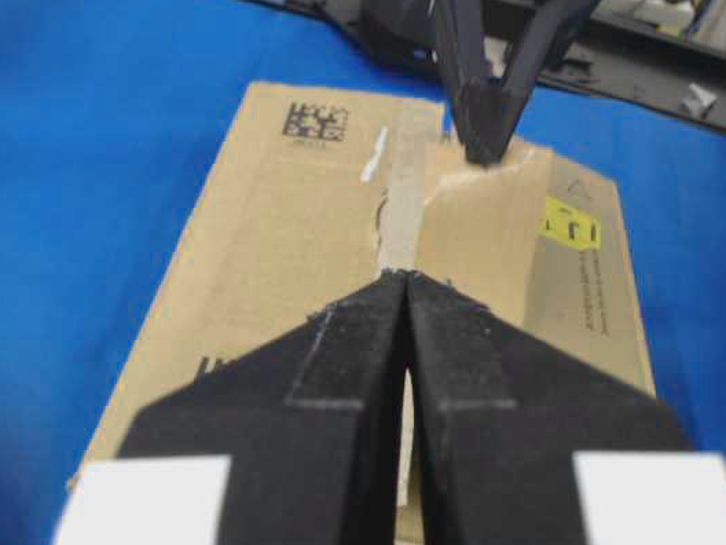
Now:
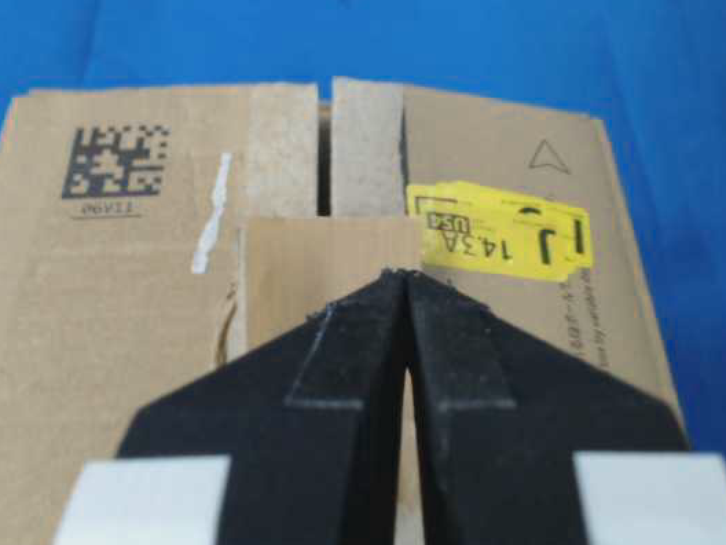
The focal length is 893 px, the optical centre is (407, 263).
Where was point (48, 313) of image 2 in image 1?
[273, 183]
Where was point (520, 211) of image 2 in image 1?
[559, 209]
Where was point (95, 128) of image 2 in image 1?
[303, 104]
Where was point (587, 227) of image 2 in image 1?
[599, 229]
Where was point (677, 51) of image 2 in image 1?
[666, 194]
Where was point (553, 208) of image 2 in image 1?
[579, 214]
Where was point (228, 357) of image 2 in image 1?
[380, 226]
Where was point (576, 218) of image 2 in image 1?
[593, 223]
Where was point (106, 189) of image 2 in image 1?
[309, 134]
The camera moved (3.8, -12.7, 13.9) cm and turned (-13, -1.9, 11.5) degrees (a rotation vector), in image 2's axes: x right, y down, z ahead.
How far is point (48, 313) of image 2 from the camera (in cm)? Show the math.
Same point in image 1: (273, 183)
Lens distortion: small
With the camera's turn undone = (273, 183) rotated by (13, 1.9, -11.5) degrees = (263, 0)
Disparity in y = 0 - 313 = -313 px
Pixels from centre = 0 - 263 = -263 px
Depth = (focal length · move down - pixels from centre · move ahead) / disparity = (893 · (-12.7) - (-263) · 13.9) / (-313) = (-11341.1 - (-3655.7)) / (-313) = -7685.4 / (-313) = 24.6 cm
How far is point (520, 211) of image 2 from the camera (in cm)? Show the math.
Same point in image 1: (559, 209)
Lens distortion: small
With the camera's turn undone = (559, 209) rotated by (13, 1.9, -11.5) degrees = (562, -35)
Disparity in y = -35 - 211 = -246 px
Pixels from centre = -35 - 263 = -298 px
Depth = (focal length · move down - pixels from centre · move ahead) / disparity = (893 · (-12.7) - (-298) · 13.9) / (-246) = (-11341.1 - (-4142.2)) / (-246) = -7198.9 / (-246) = 29.3 cm
